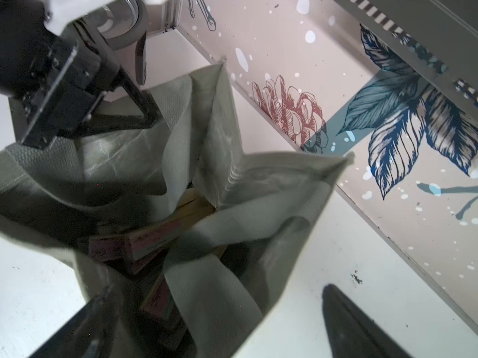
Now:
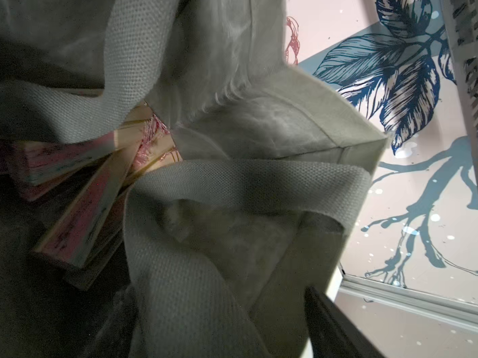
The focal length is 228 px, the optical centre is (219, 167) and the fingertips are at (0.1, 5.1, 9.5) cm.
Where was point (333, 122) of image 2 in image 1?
[305, 164]
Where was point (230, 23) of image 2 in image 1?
[226, 136]
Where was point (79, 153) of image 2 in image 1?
[159, 237]
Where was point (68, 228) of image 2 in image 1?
[157, 292]
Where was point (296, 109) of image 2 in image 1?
[278, 167]
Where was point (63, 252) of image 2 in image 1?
[156, 308]
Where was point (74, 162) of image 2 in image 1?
[157, 243]
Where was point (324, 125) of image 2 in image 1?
[302, 168]
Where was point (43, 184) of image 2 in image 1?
[140, 260]
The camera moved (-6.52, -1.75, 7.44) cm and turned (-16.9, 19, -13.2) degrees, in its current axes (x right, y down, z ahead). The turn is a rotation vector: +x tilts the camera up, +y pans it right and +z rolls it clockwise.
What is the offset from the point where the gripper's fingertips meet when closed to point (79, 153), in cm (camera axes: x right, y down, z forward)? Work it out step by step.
In image 1: (159, 237)
Lens distortion: small, but non-square pixels can throw off triangulation
Depth by eye ≈ 20.7 cm
Right of the camera = (x − centre x) × depth / focal length = (79 − 219) × 20.7 / 228 = -12.7 cm
Down from the camera = (y − centre y) × depth / focal length = (153 − 167) × 20.7 / 228 = -1.3 cm
From the fingertips = (right, down, depth) − fingertips = (-12.7, -1.3, 20.7) − (0.1, 5.1, 9.5) = (-12.8, -6.4, 11.2) cm
If I closed now, would that point be between the fingertips? no
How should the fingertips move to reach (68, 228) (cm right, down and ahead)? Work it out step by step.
In image 1: (157, 292)
Lens distortion: small, but non-square pixels can throw off triangulation
Depth by eye ≈ 18.9 cm
Right of the camera ≈ -12.5 cm
Down from the camera ≈ 4.7 cm
From the fingertips = (right, down, depth) − fingertips = (-12.5, 4.7, 18.9) − (0.1, 5.1, 9.5) = (-12.6, -0.4, 9.4) cm
If I closed now, would that point be between the fingertips? no
